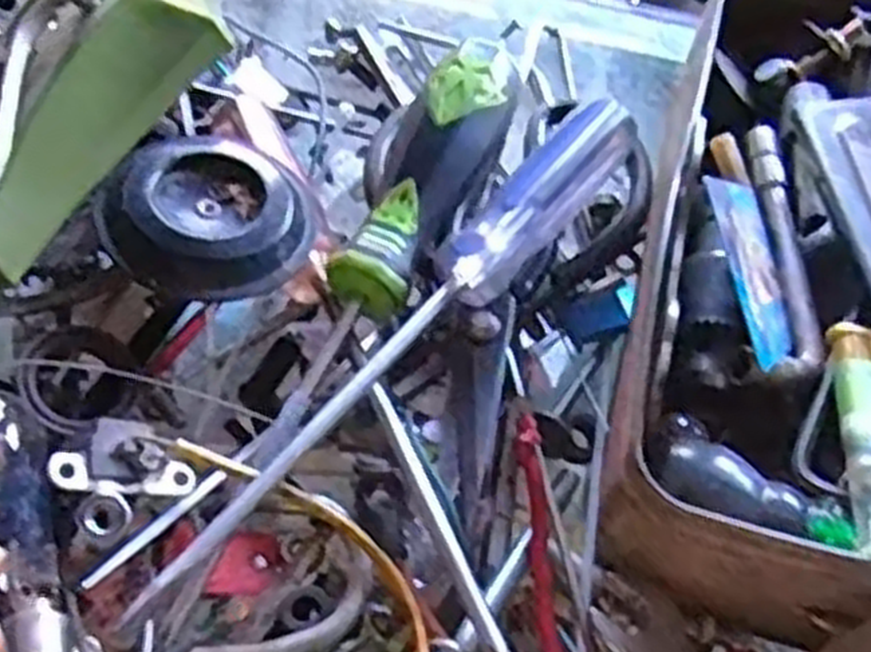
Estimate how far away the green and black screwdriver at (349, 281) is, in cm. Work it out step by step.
Opposite edges: (470, 41), (92, 589)
Actual size across the view ~ 21.0 cm
Size in the image = sqrt((470 - 92)**2 + (589 - 41)**2) = 666 px
Focal length ~ 1020 px
Depth = focal length * actual size / size in the image = 1020 * 21.0 / 666 = 32.2 cm
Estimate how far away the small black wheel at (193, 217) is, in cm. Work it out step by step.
Opposite edges: (94, 217), (319, 217)
Actual size across the view ~ 7.2 cm
Size in the image = 319 - 94 = 225 px
Depth = focal length * actual size / size in the image = 1020 * 7.2 / 225 = 32.6 cm
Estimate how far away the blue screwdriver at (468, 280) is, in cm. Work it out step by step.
Opposite edges: (119, 618), (642, 151)
Actual size across the view ~ 21.1 cm
Size in the image = sqrt((642 - 119)**2 + (618 - 151)**2) = 701 px
Depth = focal length * actual size / size in the image = 1020 * 21.1 / 701 = 30.7 cm
